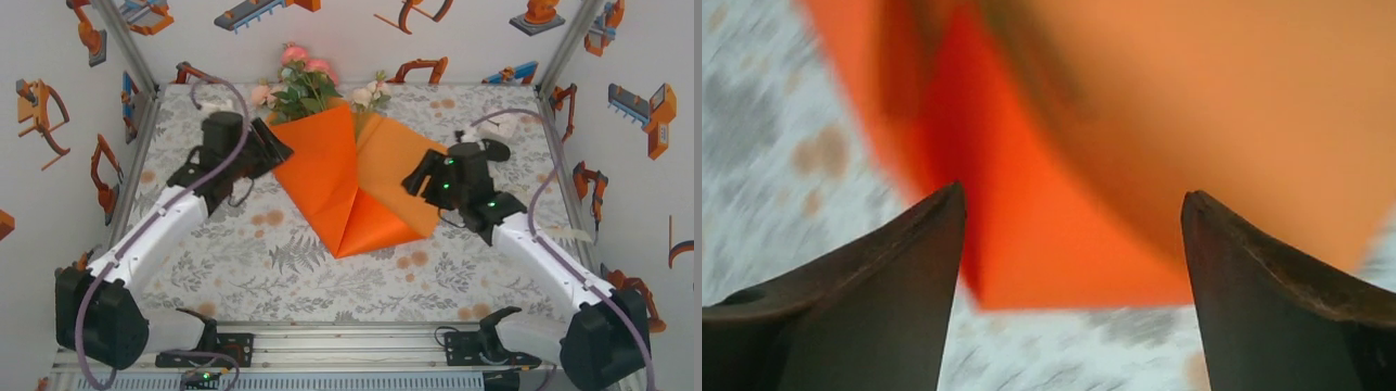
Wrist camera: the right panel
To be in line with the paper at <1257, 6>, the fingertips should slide 8.6 cm to the right.
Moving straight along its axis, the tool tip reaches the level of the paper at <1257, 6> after 13.1 cm.
